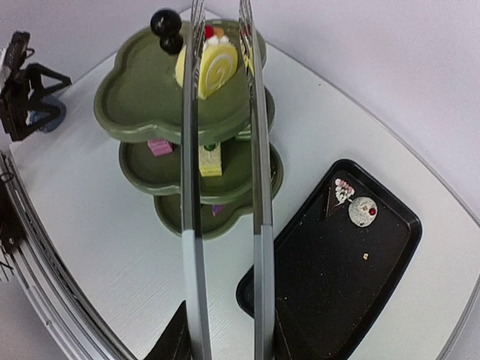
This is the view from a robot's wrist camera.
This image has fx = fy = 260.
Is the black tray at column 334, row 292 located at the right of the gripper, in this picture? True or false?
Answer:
true
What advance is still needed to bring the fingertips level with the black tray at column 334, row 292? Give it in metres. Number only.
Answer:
0.212
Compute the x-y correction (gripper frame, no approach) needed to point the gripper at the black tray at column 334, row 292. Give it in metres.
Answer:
0.179 to the right and 0.268 down
